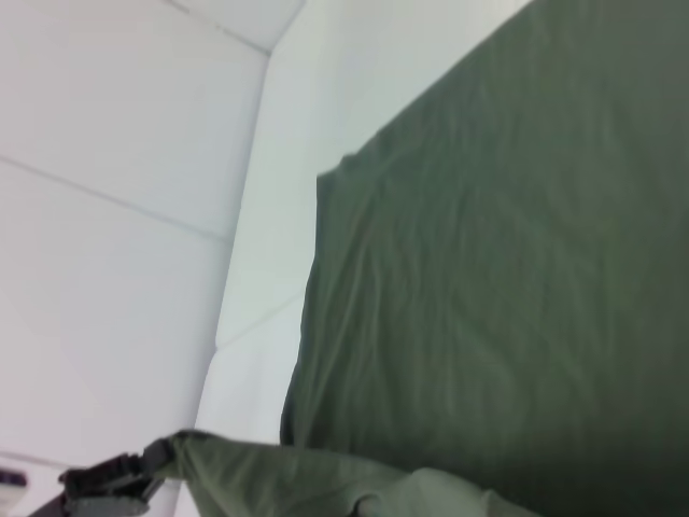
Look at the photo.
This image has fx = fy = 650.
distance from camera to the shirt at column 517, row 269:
43.4 cm.
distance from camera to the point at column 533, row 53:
49.7 cm.
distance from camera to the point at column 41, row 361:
89.4 cm.
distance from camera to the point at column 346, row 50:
88.3 cm.
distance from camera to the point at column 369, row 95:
76.0 cm.
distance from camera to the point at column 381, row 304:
57.5 cm.
